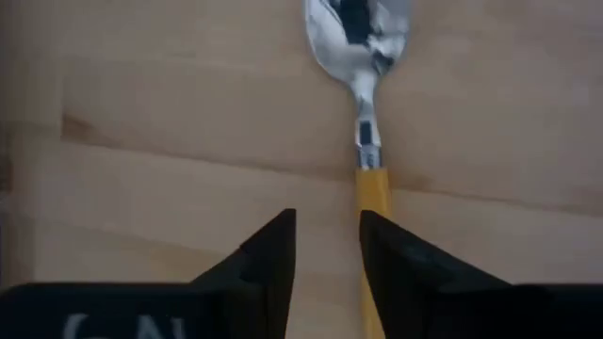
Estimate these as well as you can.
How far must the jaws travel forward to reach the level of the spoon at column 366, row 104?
3.9 centimetres.
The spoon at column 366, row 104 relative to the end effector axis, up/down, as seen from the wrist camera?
Up: 3.8 centimetres.
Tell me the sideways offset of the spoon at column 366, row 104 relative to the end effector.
Right: 1.7 centimetres.
